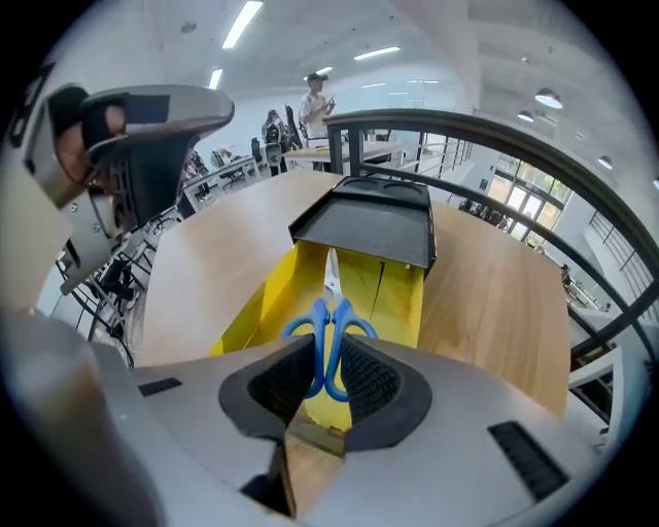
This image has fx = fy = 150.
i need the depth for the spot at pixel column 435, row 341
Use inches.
6.3 inches

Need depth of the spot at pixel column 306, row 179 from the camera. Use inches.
24.7 inches

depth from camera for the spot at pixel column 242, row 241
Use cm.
35.9 centimeters

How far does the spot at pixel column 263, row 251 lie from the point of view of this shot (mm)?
319 millimeters

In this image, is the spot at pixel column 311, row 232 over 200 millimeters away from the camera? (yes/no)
yes

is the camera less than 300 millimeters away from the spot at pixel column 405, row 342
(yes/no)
yes

